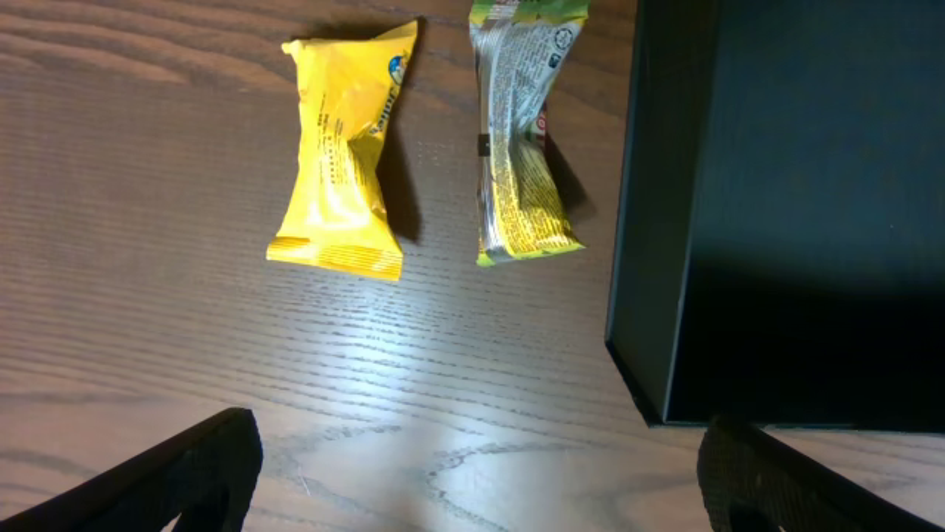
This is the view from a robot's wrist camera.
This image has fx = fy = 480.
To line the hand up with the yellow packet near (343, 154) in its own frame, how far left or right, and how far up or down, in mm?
Move the gripper 56 mm to the left and 25 mm up.
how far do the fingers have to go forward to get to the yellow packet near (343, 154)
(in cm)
Close to 13.4 cm.
